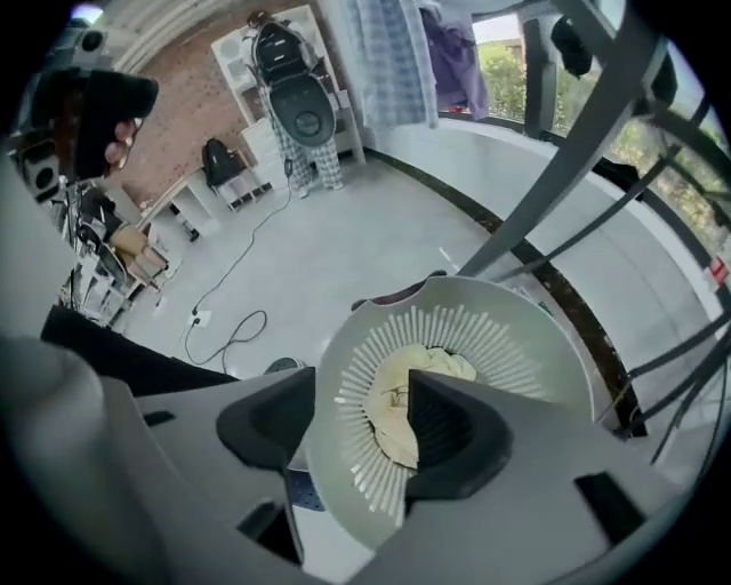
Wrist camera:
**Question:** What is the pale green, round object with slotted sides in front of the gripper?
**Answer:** It is a laundry-style plastic basket.

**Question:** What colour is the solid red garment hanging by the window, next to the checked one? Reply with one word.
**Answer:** Purple

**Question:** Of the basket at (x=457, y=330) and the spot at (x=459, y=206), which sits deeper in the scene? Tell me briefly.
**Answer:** The spot at (x=459, y=206), I'd say.

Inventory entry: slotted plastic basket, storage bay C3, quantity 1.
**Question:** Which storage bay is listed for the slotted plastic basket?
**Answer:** The basket is listed in storage bay C3.

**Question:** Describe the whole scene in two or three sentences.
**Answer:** A gripper is held over a pale slotted basket with cream fabric inside, in a room with a light grey floor. Clothes hang near windows with greenery outside, and a cable runs across the floor. In the background, a person in checked trousers stands near white shelving and a brick-coloured wall.

